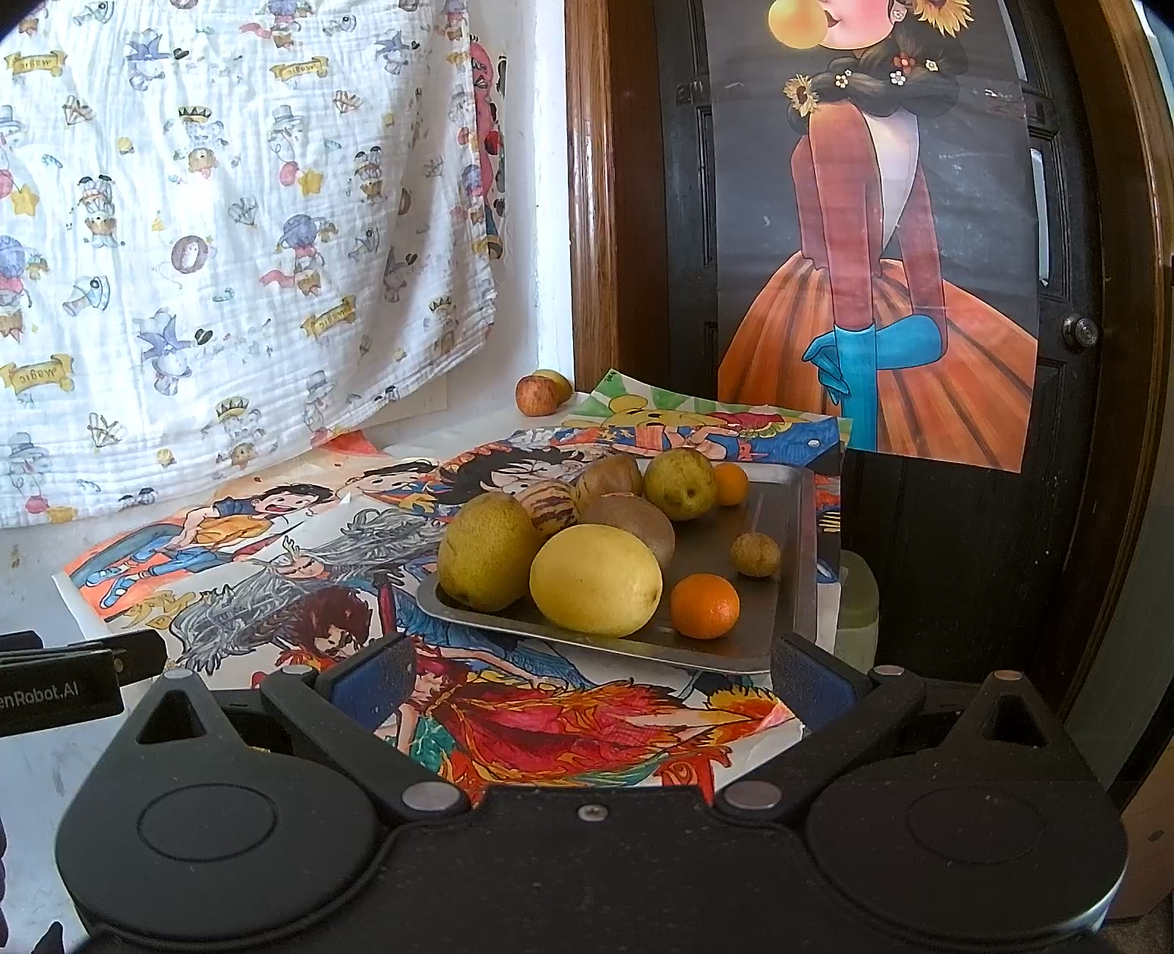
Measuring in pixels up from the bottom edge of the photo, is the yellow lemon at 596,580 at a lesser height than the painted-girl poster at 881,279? yes
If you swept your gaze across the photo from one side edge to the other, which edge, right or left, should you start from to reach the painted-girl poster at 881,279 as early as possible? right
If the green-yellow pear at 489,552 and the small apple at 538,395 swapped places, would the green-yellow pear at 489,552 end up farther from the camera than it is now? yes
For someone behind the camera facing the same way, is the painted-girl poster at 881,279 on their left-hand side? no
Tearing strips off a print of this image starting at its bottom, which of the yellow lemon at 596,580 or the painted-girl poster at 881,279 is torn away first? the yellow lemon
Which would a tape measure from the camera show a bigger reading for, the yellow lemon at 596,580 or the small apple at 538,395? the small apple
